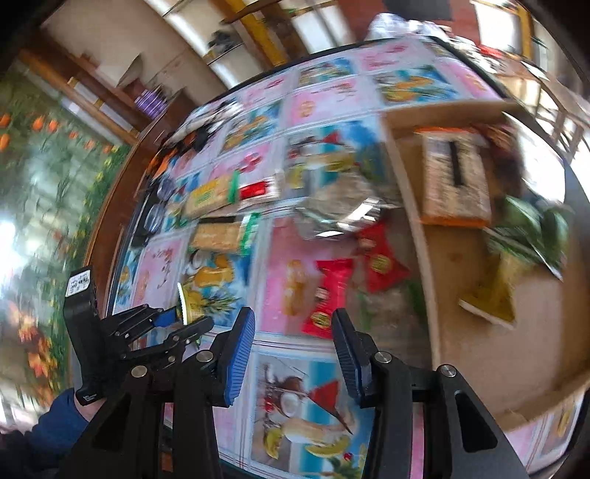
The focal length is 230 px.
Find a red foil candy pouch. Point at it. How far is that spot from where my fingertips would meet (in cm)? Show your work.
Where the fingertips would meet: pixel (293, 316), depth ≈ 12.9 cm
Red foil candy pouch: pixel (330, 293), depth ≈ 18.0 cm
Forward = object depth - fingertip depth = 18.0 - 12.9 = 5.1 cm
Right of the fingertips ≈ 3.1 cm
Down from the fingertips ≈ -0.5 cm
Distance = sqrt(forward^2 + right^2 + down^2) = sqrt(5.1^2 + 3.1^2 + (-0.5)^2) = 6.0 cm
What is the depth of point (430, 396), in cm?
6.3
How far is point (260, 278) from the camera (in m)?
0.236
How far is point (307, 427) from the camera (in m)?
0.156
